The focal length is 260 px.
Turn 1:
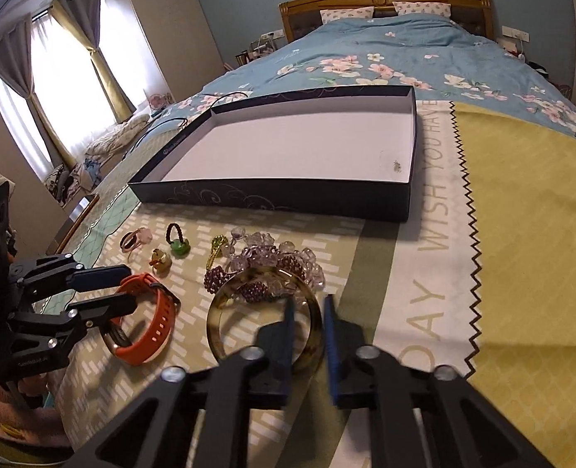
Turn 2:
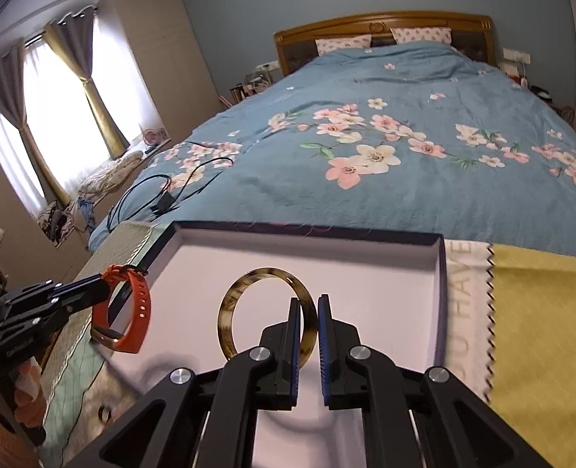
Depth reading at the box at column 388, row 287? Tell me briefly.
0.184 meters.
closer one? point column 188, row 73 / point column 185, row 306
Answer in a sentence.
The closer one is point column 185, row 306.
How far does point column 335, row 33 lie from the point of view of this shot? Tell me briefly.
Looks like 1.529 meters.
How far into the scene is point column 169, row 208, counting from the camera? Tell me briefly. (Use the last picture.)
Looks like 0.668 meters.
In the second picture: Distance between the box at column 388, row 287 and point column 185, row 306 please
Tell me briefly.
~0.190 meters
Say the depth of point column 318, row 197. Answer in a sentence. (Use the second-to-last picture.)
Its depth is about 0.163 meters.
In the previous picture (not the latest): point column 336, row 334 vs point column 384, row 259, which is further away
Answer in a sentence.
Point column 384, row 259 is deeper.
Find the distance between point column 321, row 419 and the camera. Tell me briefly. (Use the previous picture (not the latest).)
Maybe 0.091 meters.
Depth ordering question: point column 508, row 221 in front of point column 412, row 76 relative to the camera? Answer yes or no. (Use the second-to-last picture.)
yes
